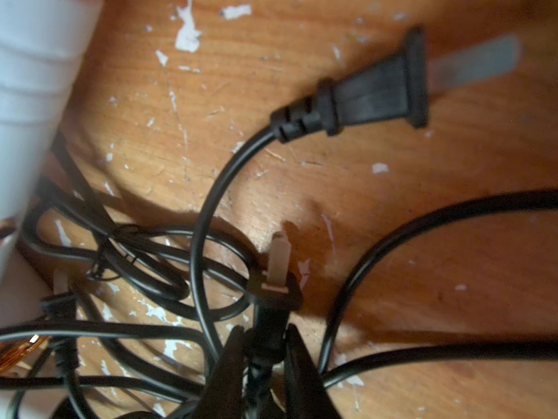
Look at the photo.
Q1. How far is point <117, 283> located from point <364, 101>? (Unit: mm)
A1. Estimated: 160 mm.

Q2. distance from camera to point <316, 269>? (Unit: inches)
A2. It's 3.8 in away.

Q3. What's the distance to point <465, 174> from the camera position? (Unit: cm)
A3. 7.4 cm from the camera.

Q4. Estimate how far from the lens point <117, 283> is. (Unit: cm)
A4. It's about 14.0 cm away.

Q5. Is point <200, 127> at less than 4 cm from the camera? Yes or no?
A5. No.

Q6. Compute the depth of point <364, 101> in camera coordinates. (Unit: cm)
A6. Maybe 5.7 cm.

